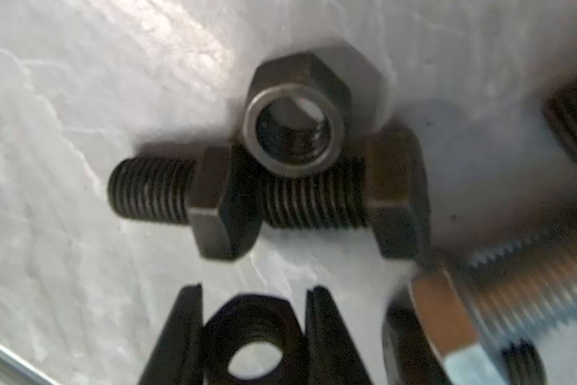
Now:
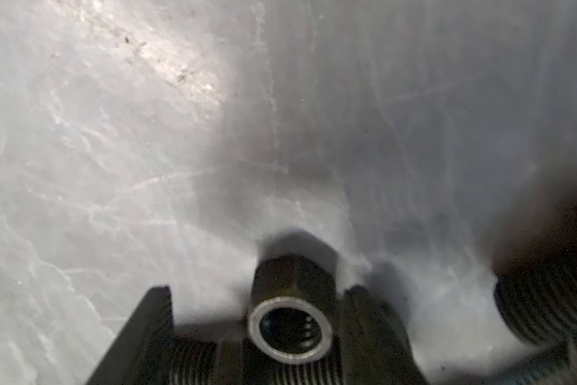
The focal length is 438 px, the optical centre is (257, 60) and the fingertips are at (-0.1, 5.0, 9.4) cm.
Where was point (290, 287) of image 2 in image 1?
[300, 74]
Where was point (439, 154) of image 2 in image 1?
out of view
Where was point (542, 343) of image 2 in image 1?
out of view
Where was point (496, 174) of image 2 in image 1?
out of view
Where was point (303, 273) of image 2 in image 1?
[316, 72]
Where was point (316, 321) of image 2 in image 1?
[326, 121]
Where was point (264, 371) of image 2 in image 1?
[256, 179]
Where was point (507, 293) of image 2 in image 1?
[565, 104]
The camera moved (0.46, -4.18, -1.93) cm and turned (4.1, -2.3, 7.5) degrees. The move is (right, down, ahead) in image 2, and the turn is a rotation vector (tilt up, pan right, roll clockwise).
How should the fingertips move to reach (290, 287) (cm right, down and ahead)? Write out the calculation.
In image 1: (300, 74)
Lens distortion: small
Corrected for the turn = (300, 74) rotated by (-4.1, 2.3, -7.5) degrees = (322, 99)
Disparity in y = 99 − 287 = -188 px
Pixels from centre = 99 − 60 = 39 px
Depth = (focal length × move down − pixels from centre × move ahead) / disparity = (438 × (-4.18) − 39 × (-1.93)) / (-188) = (-1830.84 − (-75.27)) / (-188) = -1755.57 / (-188) = 9.3 cm
Right of the camera ≈ 0.7 cm
Down from the camera ≈ 4.5 cm
From the fingertips = (right, down, depth) − fingertips = (0.7, 4.5, 9.3) − (-0.1, 5.0, 9.4) = (0.8, -0.5, -0.1) cm
Would closing now pinch that exact spot? yes
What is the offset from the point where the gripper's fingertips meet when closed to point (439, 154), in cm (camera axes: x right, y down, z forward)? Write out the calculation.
In image 1: out of view, so can't triangulate
Depth ≈ 9.4 cm
Right of the camera = (x − centre x) × depth / focal length = (439 − 257) × 9.4 / 438 = 3.9 cm
Down from the camera = (y − centre y) × depth / focal length = (154 − 60) × 9.4 / 438 = 2.0 cm
From the fingertips = (right, down, depth) − fingertips = (3.9, 2.0, 9.4) − (-0.1, 5.0, 9.4) = (4.0, -3.0, 0.0) cm
Would closing now pinch that exact spot? no
